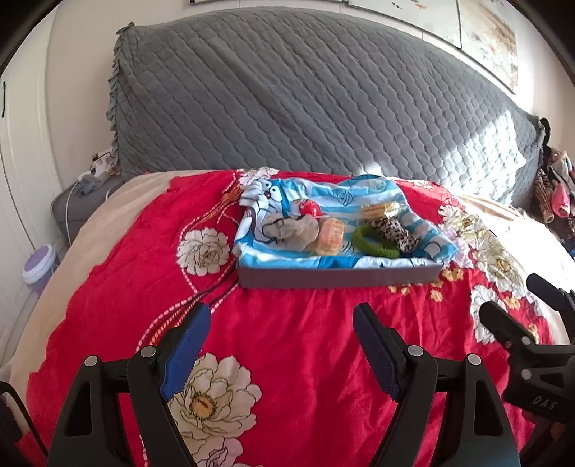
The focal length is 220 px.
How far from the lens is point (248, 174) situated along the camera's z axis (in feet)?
1.774

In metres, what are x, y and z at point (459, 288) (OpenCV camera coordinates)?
(0.272, 0.066, 0.270)

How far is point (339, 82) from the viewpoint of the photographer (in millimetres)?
511

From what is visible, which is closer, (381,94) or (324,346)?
(324,346)

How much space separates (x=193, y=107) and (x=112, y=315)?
0.592 meters

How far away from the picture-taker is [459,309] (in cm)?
24.5

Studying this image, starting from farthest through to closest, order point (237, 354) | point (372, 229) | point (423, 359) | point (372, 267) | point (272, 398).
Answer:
point (372, 229), point (372, 267), point (237, 354), point (272, 398), point (423, 359)

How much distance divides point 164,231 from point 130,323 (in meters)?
0.180

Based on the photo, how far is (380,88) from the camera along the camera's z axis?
20.38 inches

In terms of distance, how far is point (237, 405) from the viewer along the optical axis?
177 mm

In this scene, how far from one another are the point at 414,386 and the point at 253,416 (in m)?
0.181

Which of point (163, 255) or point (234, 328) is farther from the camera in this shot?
point (163, 255)

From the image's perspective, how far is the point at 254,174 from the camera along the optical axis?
0.541m

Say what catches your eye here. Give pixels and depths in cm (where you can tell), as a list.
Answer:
- red capsule toy (310, 208)
- leopard scrunchie (394, 230): 31.5 cm
- grey bedside stand (83, 201)
- yellow snack pack (379, 210): 35.8 cm
- blue striped cartoon cloth (345, 196): 43.8 cm
- green hair ring (374, 244)

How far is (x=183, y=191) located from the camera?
472mm

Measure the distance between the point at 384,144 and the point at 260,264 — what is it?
60.8 centimetres

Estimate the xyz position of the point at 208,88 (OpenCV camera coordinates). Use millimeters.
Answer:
(-230, -460, 497)

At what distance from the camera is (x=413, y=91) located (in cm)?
51.2
